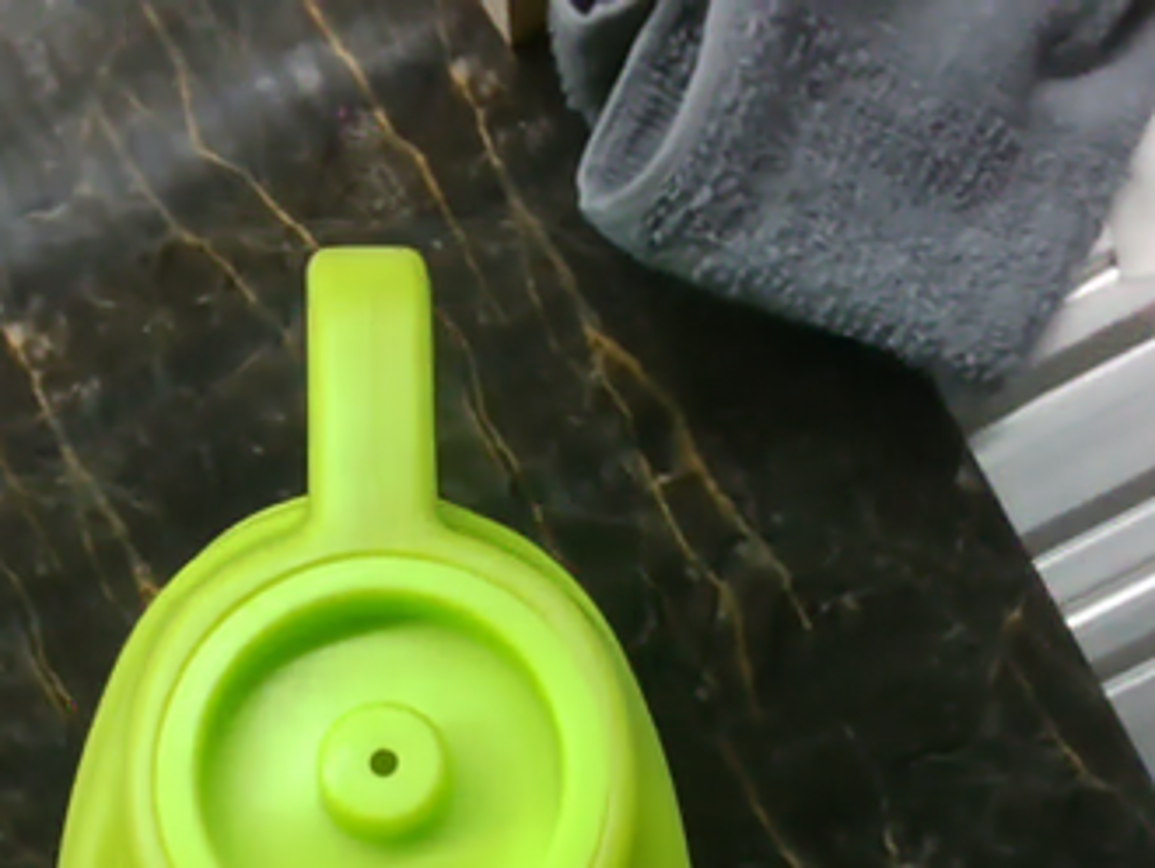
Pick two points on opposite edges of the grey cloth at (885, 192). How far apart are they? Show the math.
Physical size ≈ 14.0 cm
Edge pixels: (582, 192), (1114, 192)
Size in pixels = 1114 - 582 = 532 px
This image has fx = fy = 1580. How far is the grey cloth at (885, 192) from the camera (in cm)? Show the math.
Distance from the camera = focal length · physical size / size in pixels = 1580 · 14.0 / 532 = 41.6 cm
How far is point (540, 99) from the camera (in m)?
0.437
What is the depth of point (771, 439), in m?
0.439
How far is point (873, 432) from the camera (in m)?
0.437
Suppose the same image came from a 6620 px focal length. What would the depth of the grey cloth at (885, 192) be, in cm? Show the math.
Distance from the camera = focal length · physical size / size in pixels = 6620 · 14.0 / 532 = 174.2 cm
